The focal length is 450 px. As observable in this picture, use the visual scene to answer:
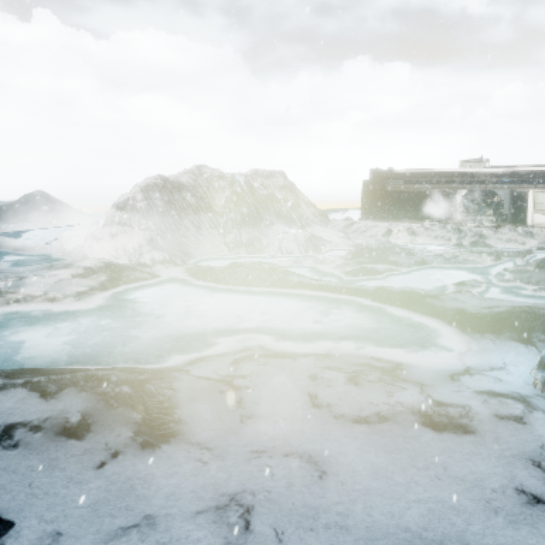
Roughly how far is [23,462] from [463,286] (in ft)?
57.0

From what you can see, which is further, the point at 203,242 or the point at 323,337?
the point at 203,242

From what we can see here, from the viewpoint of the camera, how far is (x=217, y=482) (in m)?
7.29

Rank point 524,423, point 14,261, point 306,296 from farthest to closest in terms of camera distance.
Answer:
point 14,261, point 306,296, point 524,423

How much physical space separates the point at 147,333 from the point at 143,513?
9.45 m

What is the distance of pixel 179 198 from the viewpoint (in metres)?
31.6

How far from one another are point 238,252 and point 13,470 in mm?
22501

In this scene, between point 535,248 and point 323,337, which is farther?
point 535,248

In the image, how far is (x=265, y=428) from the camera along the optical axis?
8908 mm

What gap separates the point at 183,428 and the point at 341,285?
12057 mm

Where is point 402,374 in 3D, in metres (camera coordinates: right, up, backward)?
(3.09, -2.33, -10.93)

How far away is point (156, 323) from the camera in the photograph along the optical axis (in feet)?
54.7

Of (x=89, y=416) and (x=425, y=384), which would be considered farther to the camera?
(x=425, y=384)

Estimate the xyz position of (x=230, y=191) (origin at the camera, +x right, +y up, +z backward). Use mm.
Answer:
(-3159, 6236, -33888)

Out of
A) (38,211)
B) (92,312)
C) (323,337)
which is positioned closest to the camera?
(323,337)

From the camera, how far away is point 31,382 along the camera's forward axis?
31.0 feet

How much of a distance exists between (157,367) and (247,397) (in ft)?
10.4

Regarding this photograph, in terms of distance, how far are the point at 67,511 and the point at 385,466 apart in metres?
4.70

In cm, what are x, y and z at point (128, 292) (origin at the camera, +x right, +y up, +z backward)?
(-637, -75, -2067)

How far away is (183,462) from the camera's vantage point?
25.6ft

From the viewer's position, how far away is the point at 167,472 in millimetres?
7555

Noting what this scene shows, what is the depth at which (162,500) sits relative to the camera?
691cm

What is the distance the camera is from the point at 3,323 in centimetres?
1665
